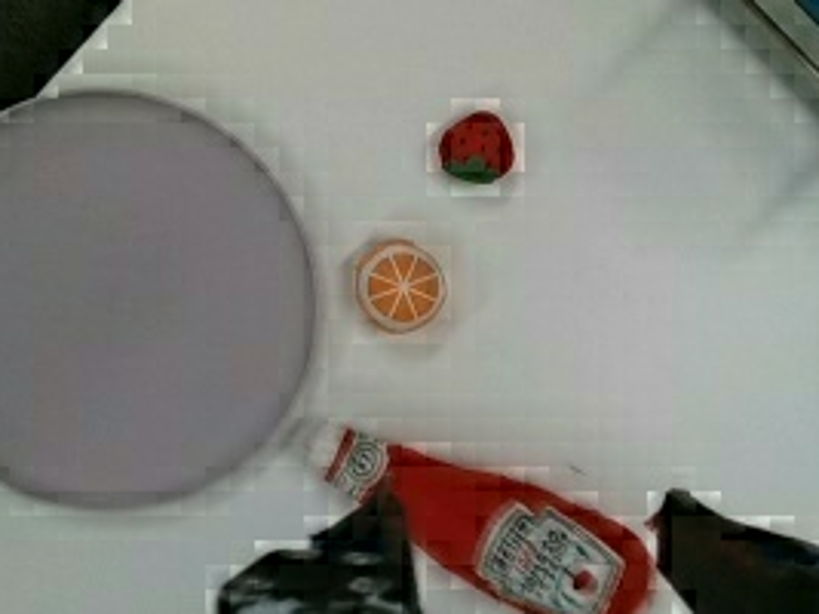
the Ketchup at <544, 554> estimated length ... 208 mm
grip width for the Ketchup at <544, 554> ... 60 mm
